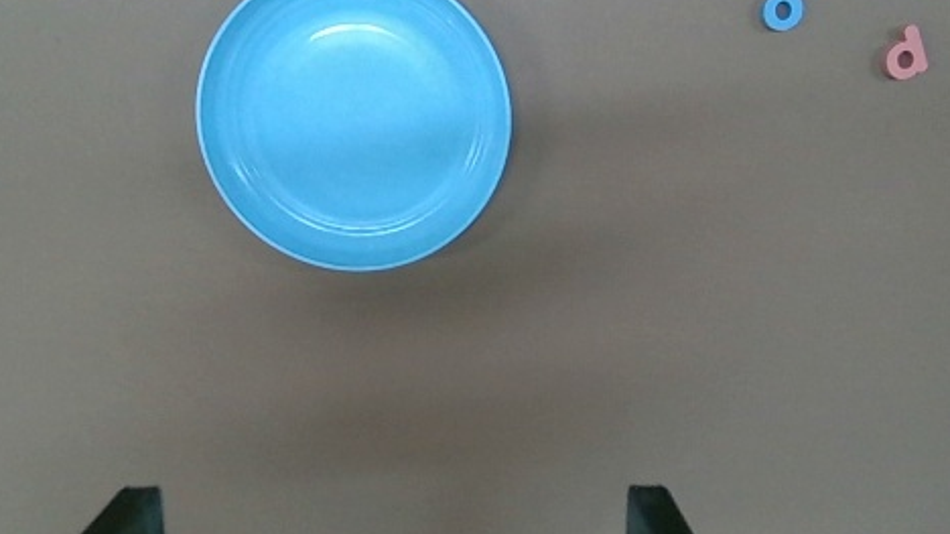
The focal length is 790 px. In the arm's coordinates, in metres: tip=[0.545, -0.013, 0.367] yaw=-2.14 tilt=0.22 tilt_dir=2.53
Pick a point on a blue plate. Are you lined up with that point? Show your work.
Blue plate: pixel (356, 114)
Where the gripper would land: (434, 129)
Offset right in the image ~ -0.051 m
Offset up in the image ~ 0.010 m
Image right, in the arm's axes = (cos(yaw), sin(yaw)) = (cos(-2.14), sin(-2.14)) = (-0.539, -0.842)
Image up, in the arm's axes = (-sin(yaw), cos(yaw)) = (0.842, -0.539)
Move = offset right * image right + offset up * image up = -0.051 * (-0.539, -0.842) + 0.010 * (0.842, -0.539) = (0.036, 0.038) m
New position = tip + move = (0.545, -0.013) + (0.036, 0.038) = (0.581, 0.025) m
Distance to move = sqrt(0.036**2 + 0.038**2) = 0.052 m
Lined up (within 0.02 m)? 0.052 >= 0.02, so no
